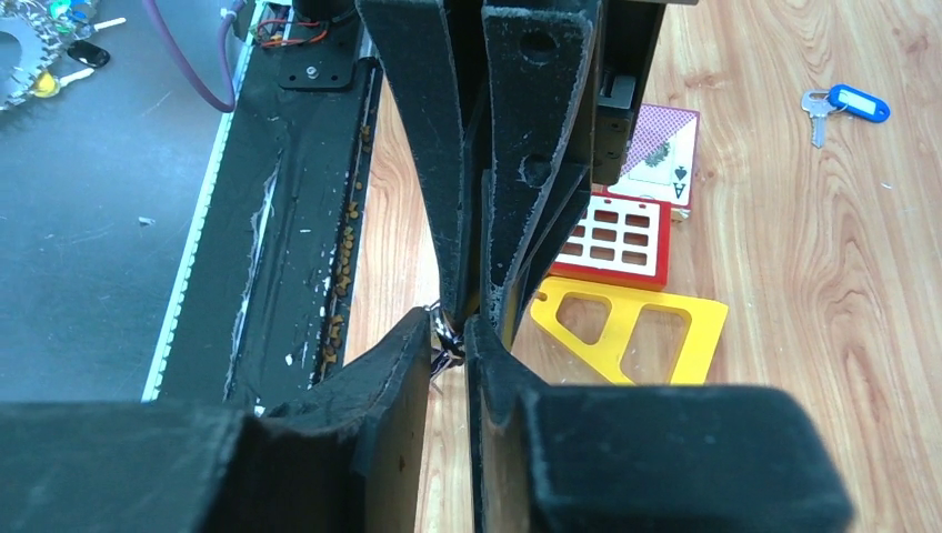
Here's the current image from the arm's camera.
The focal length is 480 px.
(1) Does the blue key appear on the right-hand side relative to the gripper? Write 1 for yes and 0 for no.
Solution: 1
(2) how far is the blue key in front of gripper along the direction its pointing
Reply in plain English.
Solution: Approx. 26.7 cm.
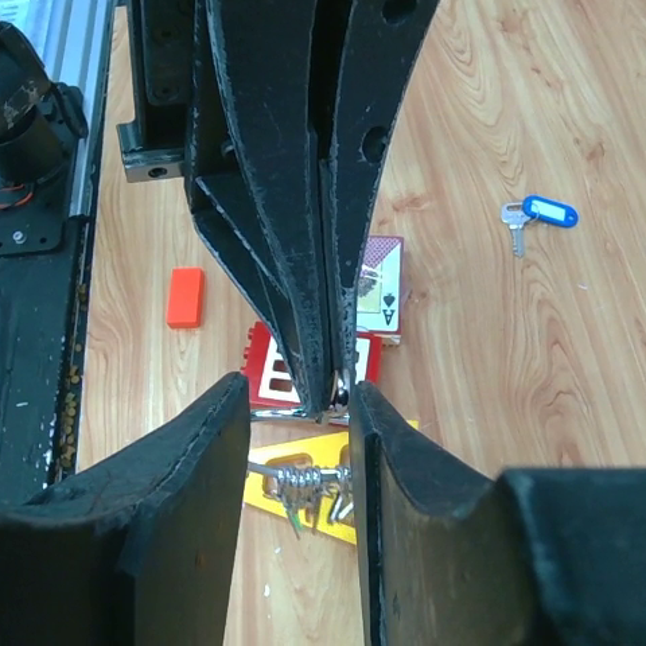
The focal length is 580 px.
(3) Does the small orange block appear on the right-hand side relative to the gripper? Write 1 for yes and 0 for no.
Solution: 0
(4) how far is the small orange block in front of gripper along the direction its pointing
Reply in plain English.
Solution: Approx. 24.5 cm.
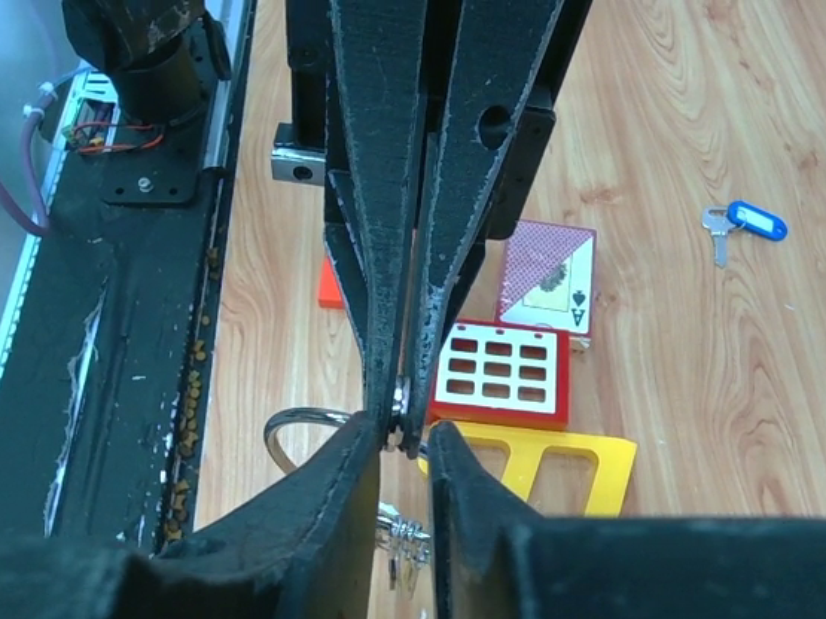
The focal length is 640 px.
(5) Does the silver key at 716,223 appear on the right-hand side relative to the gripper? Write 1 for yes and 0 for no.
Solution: 1
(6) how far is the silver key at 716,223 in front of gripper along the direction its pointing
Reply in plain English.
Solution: Approx. 30.8 cm.
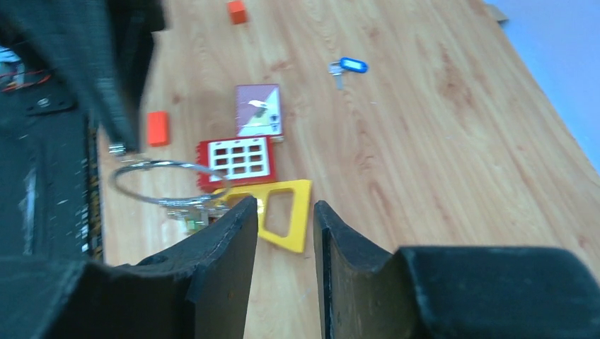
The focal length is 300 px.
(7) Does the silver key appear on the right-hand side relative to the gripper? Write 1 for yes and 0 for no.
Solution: 1
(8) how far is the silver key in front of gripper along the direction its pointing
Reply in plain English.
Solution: Approx. 35.9 cm.
